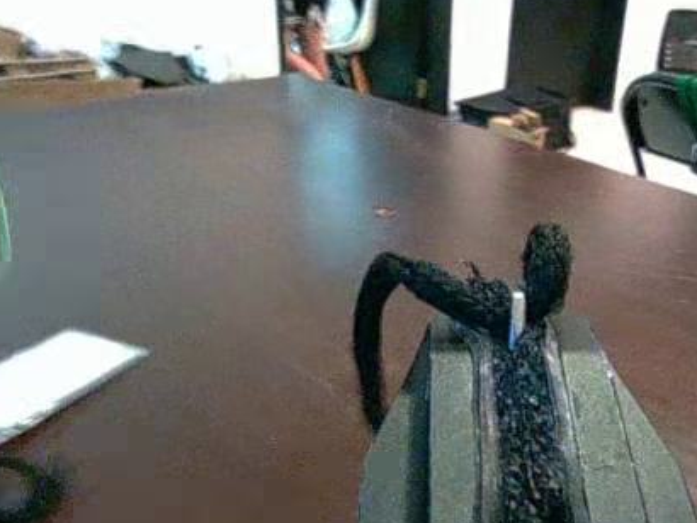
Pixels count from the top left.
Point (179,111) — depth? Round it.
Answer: I'd say 91 cm.
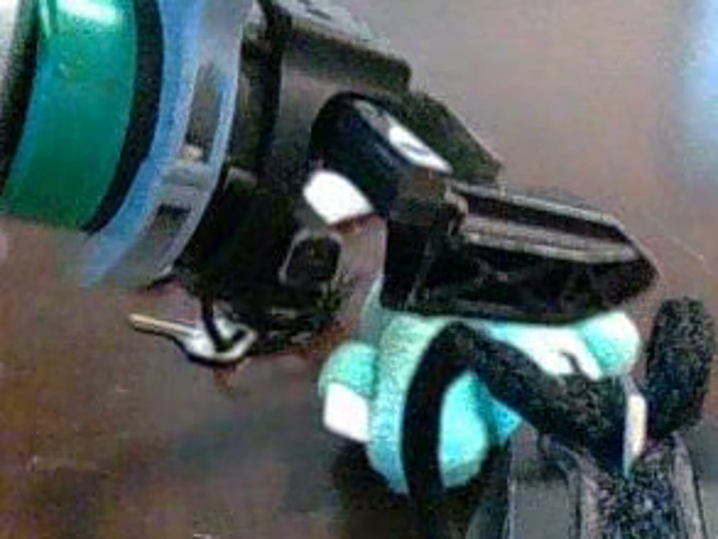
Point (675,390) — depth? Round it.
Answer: I'd say 9 cm.
